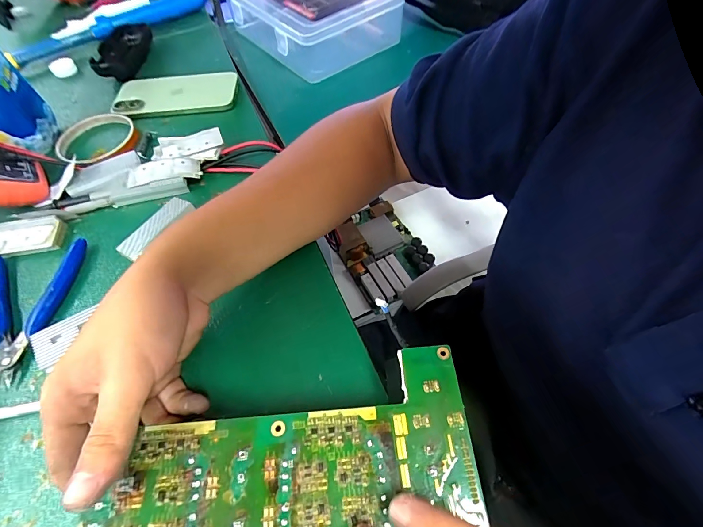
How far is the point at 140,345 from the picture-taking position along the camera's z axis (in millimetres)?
176

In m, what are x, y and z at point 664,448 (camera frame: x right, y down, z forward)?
(0.202, 0.120, 0.222)

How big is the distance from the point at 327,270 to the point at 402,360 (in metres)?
0.111

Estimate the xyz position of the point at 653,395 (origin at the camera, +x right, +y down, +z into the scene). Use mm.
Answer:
(179, 78, 204)

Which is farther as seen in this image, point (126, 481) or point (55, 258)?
point (55, 258)

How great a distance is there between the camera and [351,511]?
0.167m

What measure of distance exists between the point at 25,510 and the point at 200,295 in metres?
0.164

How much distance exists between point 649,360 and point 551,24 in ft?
0.653

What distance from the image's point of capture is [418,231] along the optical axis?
102.7 cm

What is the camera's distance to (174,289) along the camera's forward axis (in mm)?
201

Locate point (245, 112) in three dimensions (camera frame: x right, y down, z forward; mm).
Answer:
(-129, -183, 418)

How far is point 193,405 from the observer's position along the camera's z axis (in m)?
0.209

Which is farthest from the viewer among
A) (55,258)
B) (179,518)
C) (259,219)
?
(55,258)

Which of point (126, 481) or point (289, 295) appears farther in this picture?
point (289, 295)

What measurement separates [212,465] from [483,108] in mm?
274

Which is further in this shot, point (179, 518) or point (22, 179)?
point (22, 179)

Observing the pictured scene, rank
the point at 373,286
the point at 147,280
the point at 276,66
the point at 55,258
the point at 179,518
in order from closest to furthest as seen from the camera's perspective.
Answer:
the point at 179,518, the point at 147,280, the point at 55,258, the point at 276,66, the point at 373,286

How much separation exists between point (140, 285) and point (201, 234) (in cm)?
5.0

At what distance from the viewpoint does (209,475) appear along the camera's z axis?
0.573 feet

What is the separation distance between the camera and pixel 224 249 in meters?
0.227

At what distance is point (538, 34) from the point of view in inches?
7.91

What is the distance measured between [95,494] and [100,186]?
0.951 feet

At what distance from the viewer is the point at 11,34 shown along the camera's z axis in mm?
605
